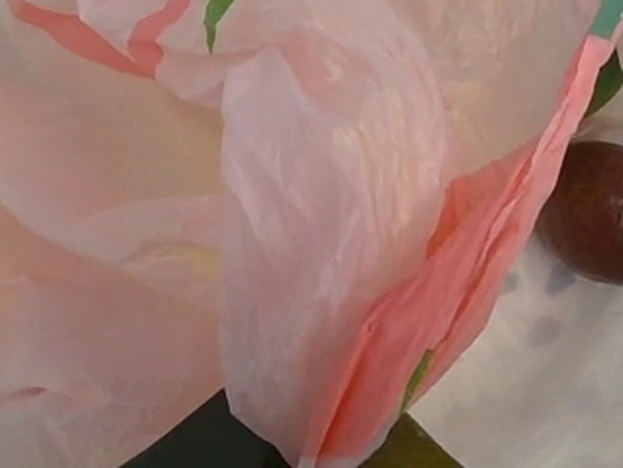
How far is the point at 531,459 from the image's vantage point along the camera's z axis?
0.330m

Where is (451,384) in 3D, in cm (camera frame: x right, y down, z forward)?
(5.9, 6.3, 32.5)

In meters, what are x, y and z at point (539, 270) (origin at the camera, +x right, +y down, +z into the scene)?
(0.103, 0.016, 0.342)

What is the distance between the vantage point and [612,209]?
0.995 ft

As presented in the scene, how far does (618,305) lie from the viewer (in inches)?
13.60

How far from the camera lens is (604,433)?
333mm

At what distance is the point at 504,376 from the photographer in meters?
0.333

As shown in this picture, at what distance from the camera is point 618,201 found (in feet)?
0.992

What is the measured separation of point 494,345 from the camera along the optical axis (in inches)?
13.09

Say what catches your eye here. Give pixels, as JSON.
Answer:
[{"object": "crinkly pink plastic bag", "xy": [113, 211]}]

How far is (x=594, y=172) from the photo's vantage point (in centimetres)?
30.6
